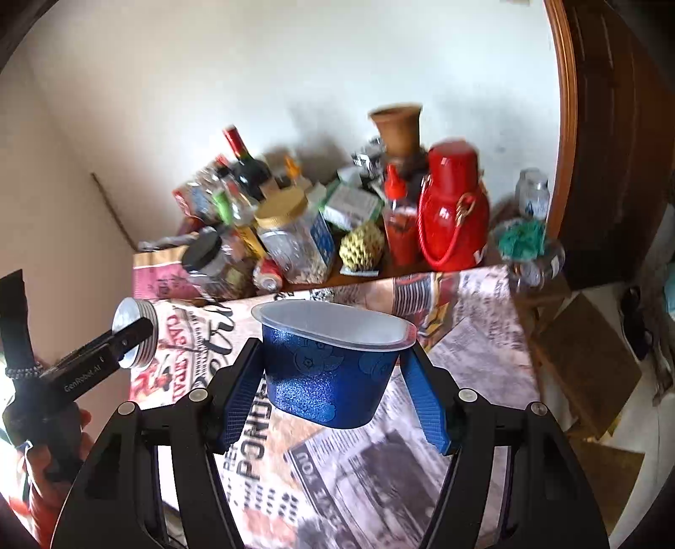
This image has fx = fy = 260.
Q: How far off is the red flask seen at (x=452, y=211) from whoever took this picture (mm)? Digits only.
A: 295
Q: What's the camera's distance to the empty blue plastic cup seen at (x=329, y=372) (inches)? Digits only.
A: 3.7
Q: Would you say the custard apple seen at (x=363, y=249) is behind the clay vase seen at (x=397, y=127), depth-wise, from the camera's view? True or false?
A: true
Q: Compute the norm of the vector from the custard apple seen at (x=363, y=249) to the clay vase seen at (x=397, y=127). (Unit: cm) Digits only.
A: 20.3
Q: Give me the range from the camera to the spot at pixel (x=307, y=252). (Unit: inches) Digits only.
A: 17.5
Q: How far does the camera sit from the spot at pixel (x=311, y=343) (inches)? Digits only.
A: 3.8
